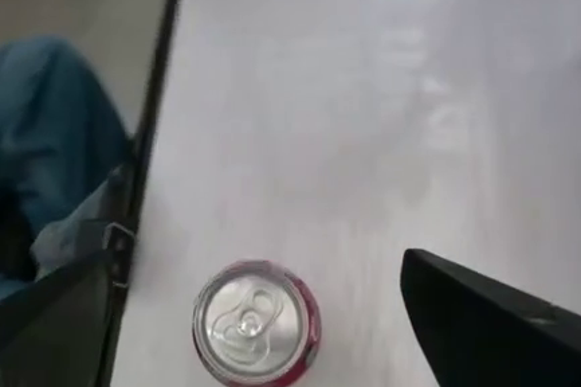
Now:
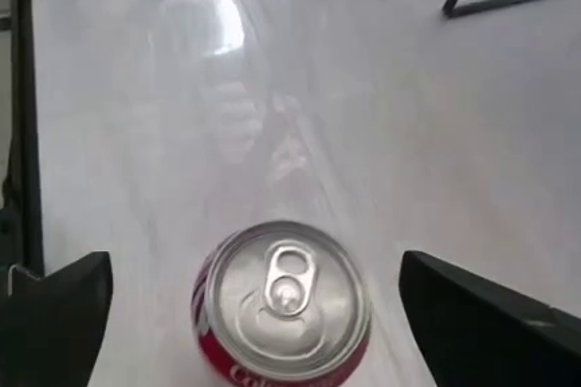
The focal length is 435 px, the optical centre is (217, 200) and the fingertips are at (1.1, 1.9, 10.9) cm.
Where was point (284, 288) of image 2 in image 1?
[248, 318]
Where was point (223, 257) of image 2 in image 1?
[215, 285]
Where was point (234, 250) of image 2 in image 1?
[224, 281]
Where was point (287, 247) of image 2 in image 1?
[259, 287]
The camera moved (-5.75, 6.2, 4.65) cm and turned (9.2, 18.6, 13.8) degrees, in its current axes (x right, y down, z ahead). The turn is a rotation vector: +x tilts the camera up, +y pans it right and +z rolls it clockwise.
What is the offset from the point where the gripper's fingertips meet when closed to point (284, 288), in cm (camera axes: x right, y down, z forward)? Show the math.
Match in image 1: (248, 318)
Lens distortion: small
Corrected for the turn = (248, 318) rotated by (-9.2, -18.6, -13.8) degrees = (142, 406)
Shift in x = 142 - 284 = -142 px
Pixels from centre = 142 - 217 = -75 px
Depth = (focal length * move right - pixels from centre * move ahead) / shift = (435 * (-5.75) - (-75) * 4.65) / (-142) = (-2501.25 - (-348.75)) / (-142) = -2152.5 / (-142) = 15.2 cm
Right of the camera = (x - centre x) * depth / focal length = (284 - 217) * 15.2 / 435 = 2.3 cm
Down from the camera = (y - centre y) * depth / focal length = (288 - 200) * 15.2 / 435 = 3.1 cm
Offset = (right, down, depth) - fingertips = (2.3, 3.1, 15.2) - (1.1, 1.9, 10.9) = (1.2, 1.2, 4.3) cm
Between the fingers? no
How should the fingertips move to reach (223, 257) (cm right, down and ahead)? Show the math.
Match in image 1: (215, 285)
Lens distortion: small
Corrected for the turn = (215, 285) rotated by (-9.2, -18.6, -13.8) degrees = (98, 383)
Shift in y = 383 - 257 = 126 px
Pixels from centre = 383 - 200 = 183 px
Depth = (focal length * move down - pixels from centre * move ahead) / shift = (435 * 6.2 - 183 * 4.65) / 126 = (2697 - 850.95) / 126 = 1846.05 / 126 = 14.7 cm
Right of the camera = (x - centre x) * depth / focal length = (223 - 217) * 14.7 / 435 = 0.2 cm
Down from the camera = (y - centre y) * depth / focal length = (257 - 200) * 14.7 / 435 = 1.9 cm
Offset = (right, down, depth) - fingertips = (0.2, 1.9, 14.7) - (1.1, 1.9, 10.9) = (-0.9, 0.0, 3.8) cm
Between the fingers? no
